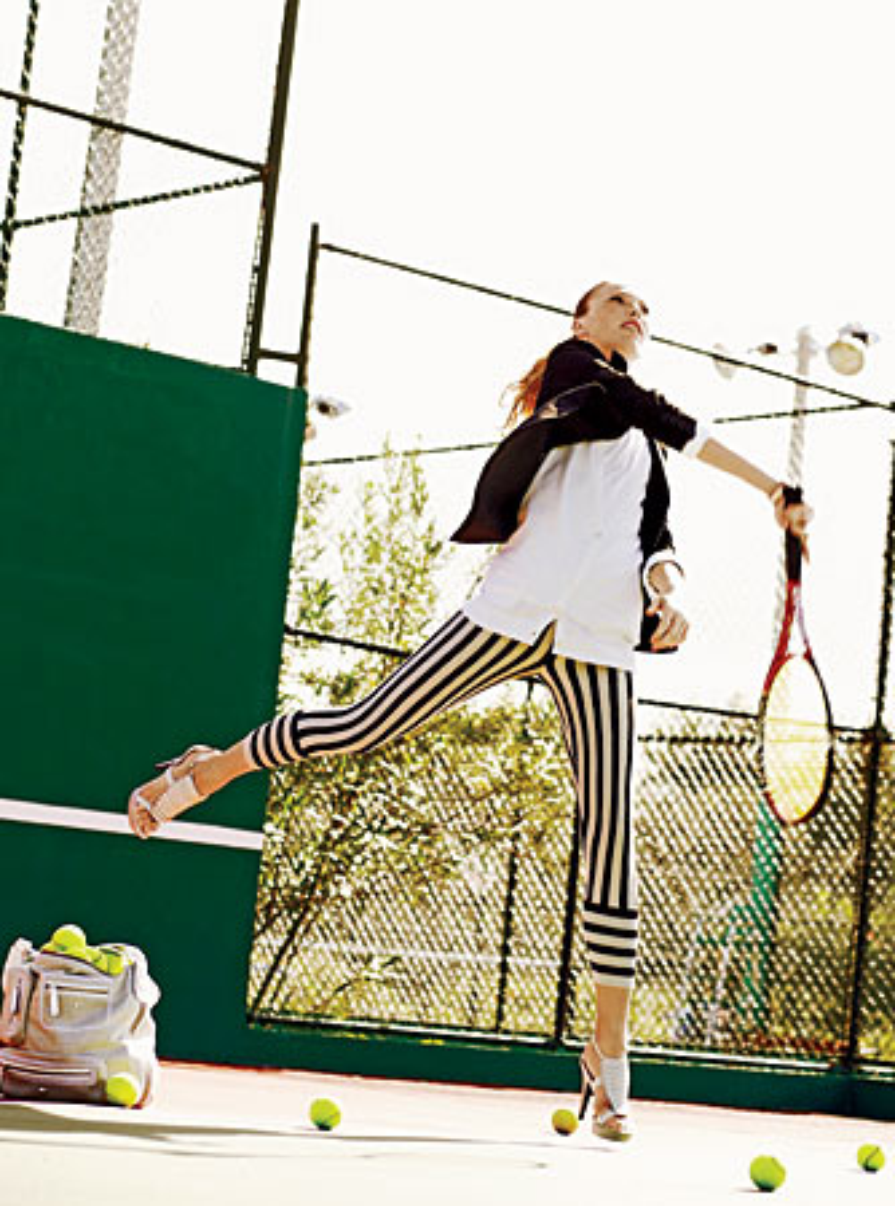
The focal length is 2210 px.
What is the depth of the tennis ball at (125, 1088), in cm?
466.8
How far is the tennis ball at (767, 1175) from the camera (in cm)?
430.5
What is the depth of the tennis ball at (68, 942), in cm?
478.9
